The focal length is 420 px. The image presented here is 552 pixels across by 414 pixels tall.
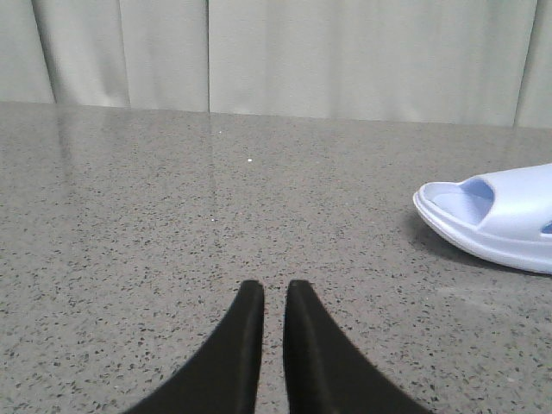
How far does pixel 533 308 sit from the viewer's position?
25.0cm

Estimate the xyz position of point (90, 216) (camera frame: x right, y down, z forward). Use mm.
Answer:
(-147, 21, 338)

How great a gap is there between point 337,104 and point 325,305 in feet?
1.42

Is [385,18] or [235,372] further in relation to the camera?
[385,18]

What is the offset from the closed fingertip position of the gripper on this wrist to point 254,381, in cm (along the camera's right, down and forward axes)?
(-0.3, -0.1, -4.4)

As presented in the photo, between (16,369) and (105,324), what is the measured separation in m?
0.04

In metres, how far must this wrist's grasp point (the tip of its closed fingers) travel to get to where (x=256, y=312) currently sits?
0.03

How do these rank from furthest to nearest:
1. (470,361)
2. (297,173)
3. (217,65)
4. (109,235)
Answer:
1. (217,65)
2. (297,173)
3. (109,235)
4. (470,361)

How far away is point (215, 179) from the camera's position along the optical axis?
41.1 cm

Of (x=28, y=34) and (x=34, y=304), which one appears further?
(x=28, y=34)

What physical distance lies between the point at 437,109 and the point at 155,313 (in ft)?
1.70

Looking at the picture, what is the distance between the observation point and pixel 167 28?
602 millimetres

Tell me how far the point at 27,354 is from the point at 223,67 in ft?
1.58

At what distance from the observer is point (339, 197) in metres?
0.38

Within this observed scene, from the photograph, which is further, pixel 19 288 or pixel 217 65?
pixel 217 65

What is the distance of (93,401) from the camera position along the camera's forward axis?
7.30 inches

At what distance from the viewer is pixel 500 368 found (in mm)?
209

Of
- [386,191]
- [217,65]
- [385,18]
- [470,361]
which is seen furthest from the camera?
[217,65]

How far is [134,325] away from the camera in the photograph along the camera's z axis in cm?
22.8

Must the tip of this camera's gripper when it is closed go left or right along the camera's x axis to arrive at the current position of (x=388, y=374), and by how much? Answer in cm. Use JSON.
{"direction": "right", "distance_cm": 5.4}

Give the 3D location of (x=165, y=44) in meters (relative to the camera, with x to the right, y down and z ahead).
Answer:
(-0.159, -0.208, 0.612)

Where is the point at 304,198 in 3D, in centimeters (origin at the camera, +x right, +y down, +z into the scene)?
(2.5, 0.8, 37.6)

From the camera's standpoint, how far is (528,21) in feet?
1.83

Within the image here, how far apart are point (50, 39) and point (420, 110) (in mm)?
553

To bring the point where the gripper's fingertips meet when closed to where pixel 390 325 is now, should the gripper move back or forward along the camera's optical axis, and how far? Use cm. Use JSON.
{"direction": "forward", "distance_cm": 11.7}

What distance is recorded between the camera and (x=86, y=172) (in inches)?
16.56

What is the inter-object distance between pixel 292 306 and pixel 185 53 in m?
0.58
